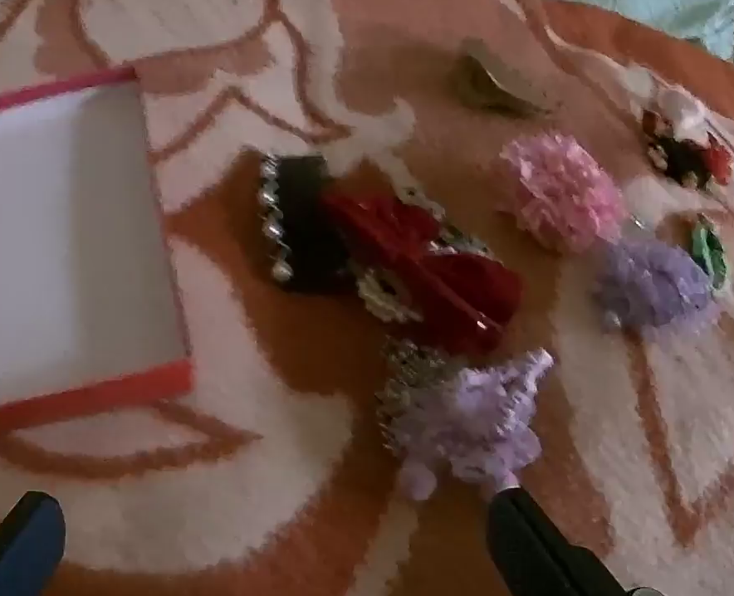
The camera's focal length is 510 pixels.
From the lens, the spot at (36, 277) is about 0.252 m away.
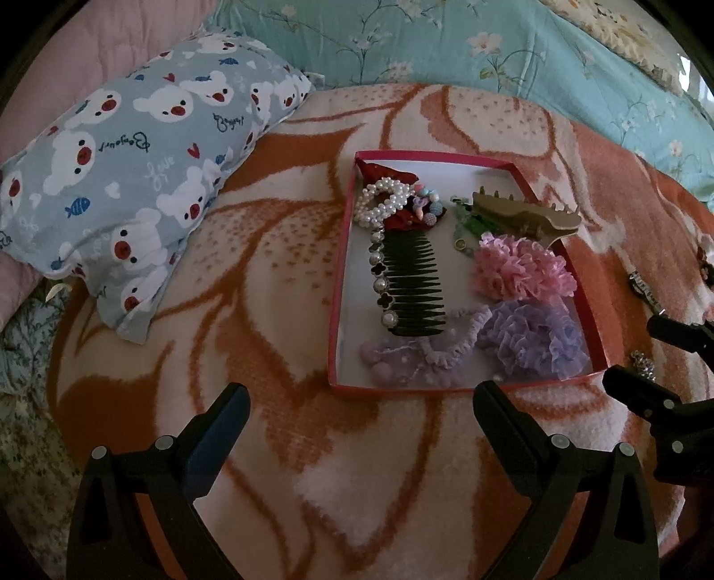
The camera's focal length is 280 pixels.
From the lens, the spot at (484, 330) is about 0.205 m away.
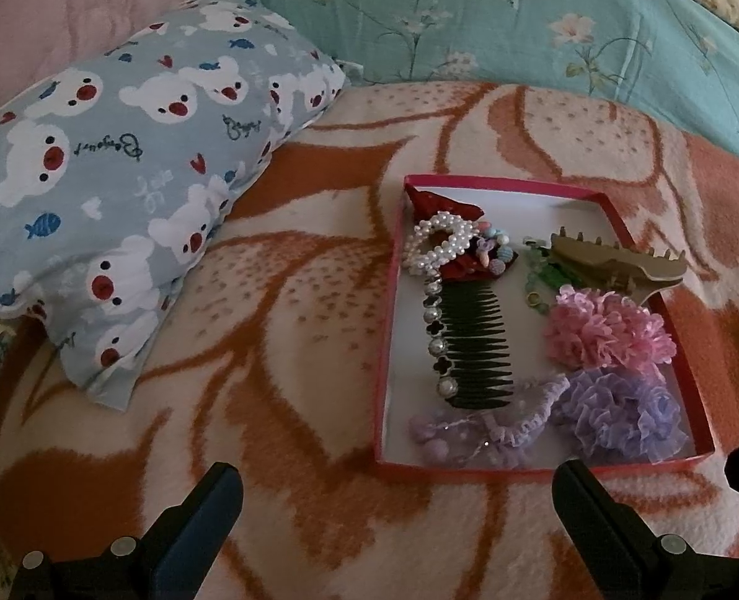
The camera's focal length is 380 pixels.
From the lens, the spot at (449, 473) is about 0.207 m away.
